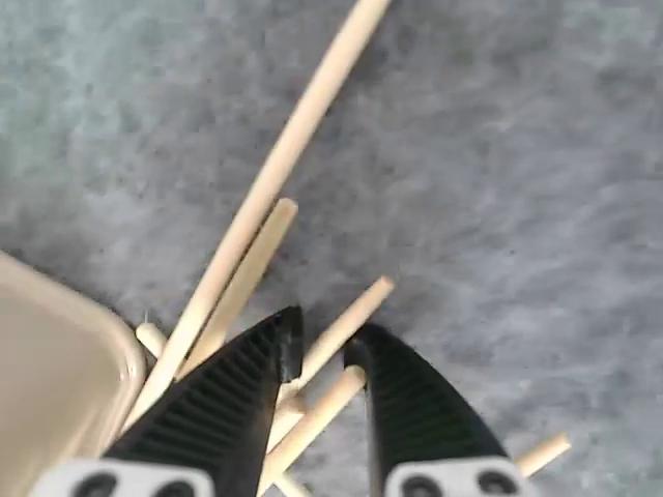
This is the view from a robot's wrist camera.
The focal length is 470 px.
The distance from the camera to point (x=66, y=267) is 13.4 cm.
Along the camera's viewing axis, point (x=92, y=308) is 13.1 cm out.
The distance from the camera to point (x=88, y=145) exceeds that to point (x=239, y=481) by 4.0 cm.
